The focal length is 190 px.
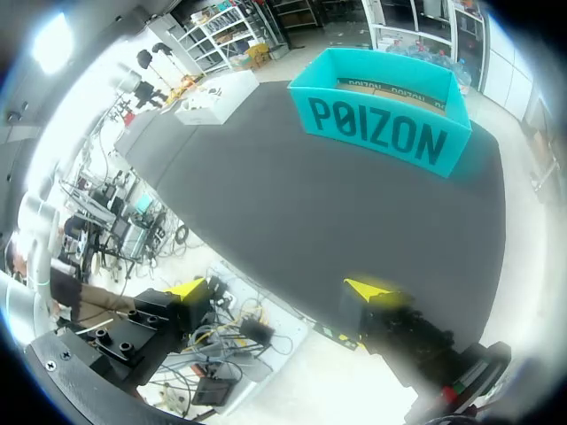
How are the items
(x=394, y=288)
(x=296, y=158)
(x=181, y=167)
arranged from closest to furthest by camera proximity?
(x=394, y=288) → (x=296, y=158) → (x=181, y=167)

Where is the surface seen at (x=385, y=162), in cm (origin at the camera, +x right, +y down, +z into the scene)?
(25.2, -12.1, 36.9)

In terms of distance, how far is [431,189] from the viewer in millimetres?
304

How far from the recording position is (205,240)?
1.582 ft

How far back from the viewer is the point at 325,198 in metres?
0.396

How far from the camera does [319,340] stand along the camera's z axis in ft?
2.922

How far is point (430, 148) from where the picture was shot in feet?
0.868

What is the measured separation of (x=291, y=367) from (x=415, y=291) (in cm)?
102.3

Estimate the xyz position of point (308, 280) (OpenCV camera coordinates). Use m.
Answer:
(0.061, 0.128, 0.345)

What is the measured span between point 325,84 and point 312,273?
0.539 meters

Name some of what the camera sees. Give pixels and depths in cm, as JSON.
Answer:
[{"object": "teal box", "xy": [390, 112], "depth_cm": 26.5}]

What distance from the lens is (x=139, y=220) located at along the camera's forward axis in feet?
6.034

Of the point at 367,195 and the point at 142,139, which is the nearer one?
the point at 367,195

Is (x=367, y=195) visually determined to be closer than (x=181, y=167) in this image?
Yes

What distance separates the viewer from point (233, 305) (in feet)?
3.471

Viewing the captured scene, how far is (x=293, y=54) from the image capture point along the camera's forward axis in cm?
246.8

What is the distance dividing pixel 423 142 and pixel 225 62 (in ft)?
16.435
